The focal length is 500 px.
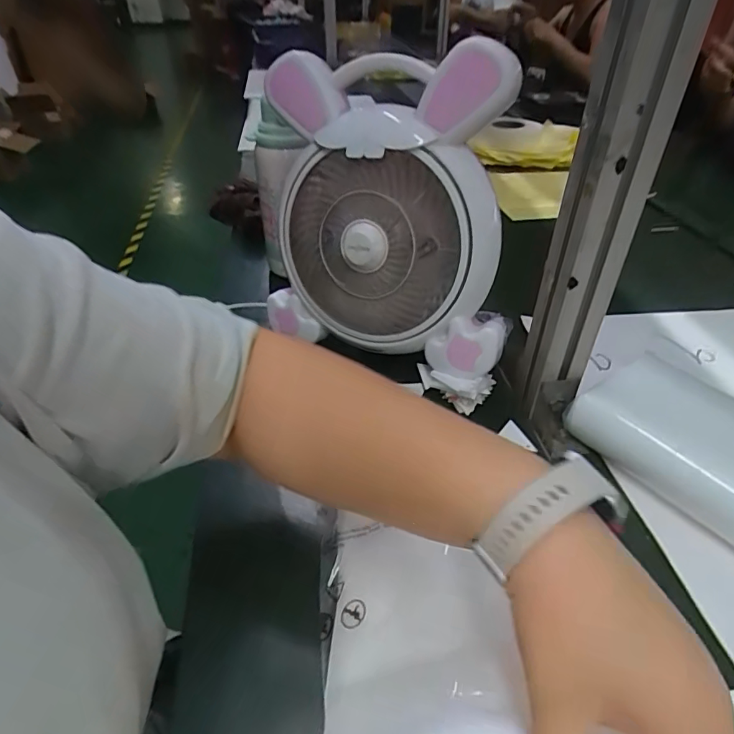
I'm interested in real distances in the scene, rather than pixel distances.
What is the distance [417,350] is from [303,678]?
29.1 centimetres

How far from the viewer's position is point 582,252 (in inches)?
13.85

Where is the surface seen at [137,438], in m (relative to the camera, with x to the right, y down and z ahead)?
(-0.118, 0.037, 0.258)

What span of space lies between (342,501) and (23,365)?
0.555ft

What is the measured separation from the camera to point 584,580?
0.197 m

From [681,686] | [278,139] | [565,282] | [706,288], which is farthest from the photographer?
[706,288]

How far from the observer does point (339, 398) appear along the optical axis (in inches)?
10.63

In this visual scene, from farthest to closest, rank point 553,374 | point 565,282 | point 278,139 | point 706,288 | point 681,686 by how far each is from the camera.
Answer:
point 706,288 → point 278,139 → point 553,374 → point 565,282 → point 681,686

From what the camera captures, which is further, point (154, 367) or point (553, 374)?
point (553, 374)

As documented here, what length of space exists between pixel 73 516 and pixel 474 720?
211mm

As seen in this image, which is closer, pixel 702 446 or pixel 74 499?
pixel 74 499

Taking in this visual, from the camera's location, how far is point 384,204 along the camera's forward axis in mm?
436

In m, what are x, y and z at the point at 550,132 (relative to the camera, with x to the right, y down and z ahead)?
(0.451, -0.575, 1.226)

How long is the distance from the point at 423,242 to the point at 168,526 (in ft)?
1.091

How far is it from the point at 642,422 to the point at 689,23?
0.894ft

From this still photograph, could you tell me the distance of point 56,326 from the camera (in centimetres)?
21.8

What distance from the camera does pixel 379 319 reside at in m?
0.482

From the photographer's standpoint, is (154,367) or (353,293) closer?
(154,367)

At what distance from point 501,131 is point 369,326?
2.990 ft

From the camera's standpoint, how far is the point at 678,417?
1.329 ft

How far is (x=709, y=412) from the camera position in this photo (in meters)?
0.410

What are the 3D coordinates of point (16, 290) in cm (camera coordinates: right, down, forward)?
(-14.4, -3.2, 20.5)

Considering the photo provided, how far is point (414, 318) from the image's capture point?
1.540 feet
